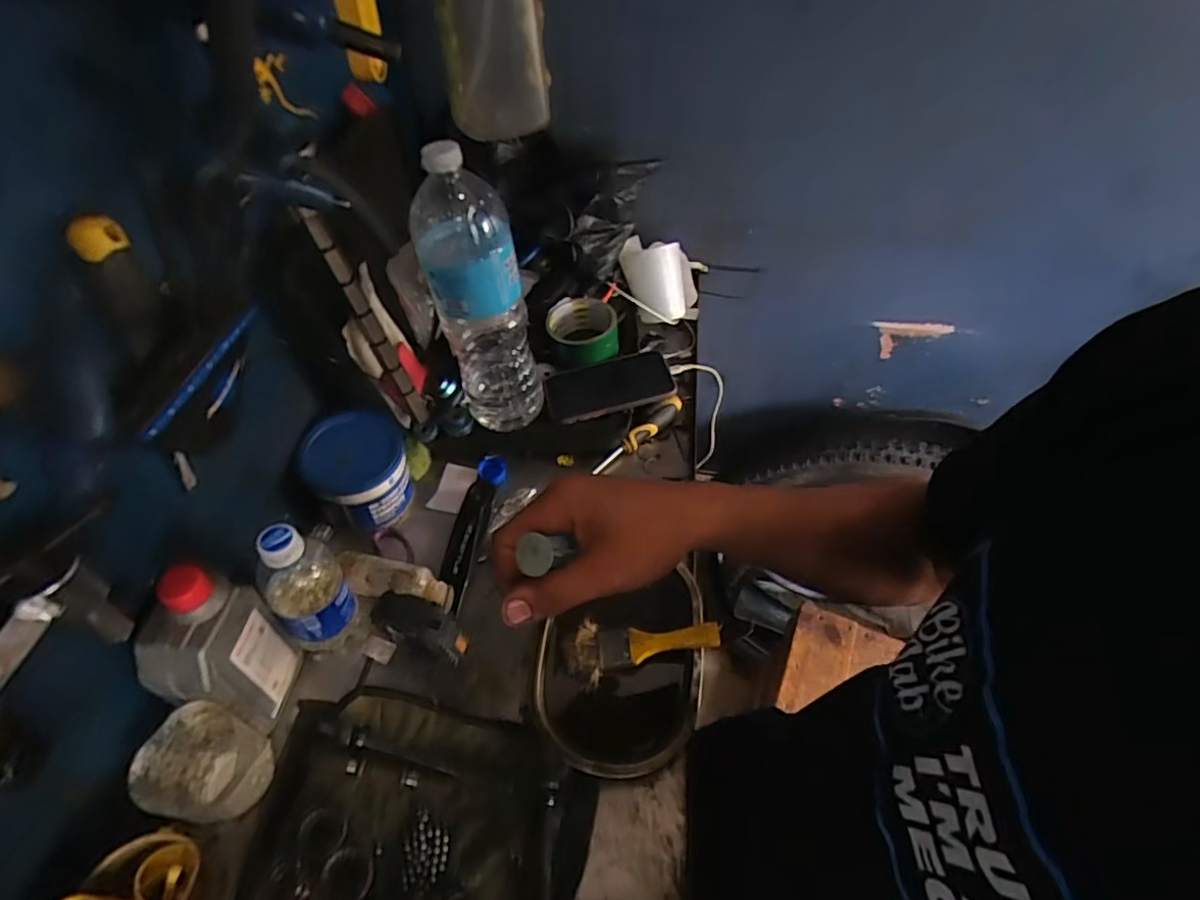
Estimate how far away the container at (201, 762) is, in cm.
45.9
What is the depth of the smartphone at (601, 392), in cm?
71.1
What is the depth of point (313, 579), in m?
0.50
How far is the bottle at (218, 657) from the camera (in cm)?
47.4
